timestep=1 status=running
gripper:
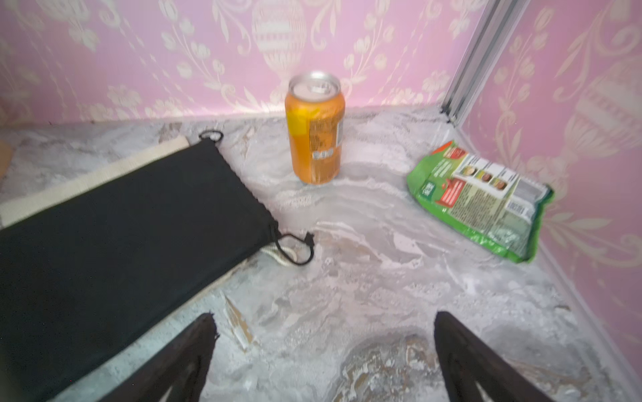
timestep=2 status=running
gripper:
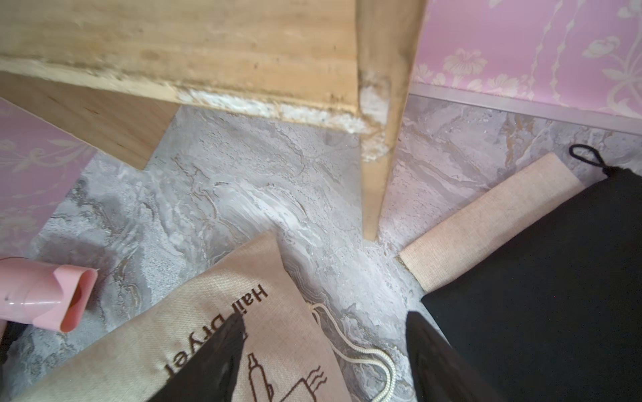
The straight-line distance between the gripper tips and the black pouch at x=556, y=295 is 24.7 centimetres.
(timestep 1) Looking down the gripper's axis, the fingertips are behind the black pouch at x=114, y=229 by 13.8 centimetres.
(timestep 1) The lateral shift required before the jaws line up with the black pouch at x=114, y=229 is 22.5 centimetres to the left.
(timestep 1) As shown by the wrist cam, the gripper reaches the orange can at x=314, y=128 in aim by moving up.
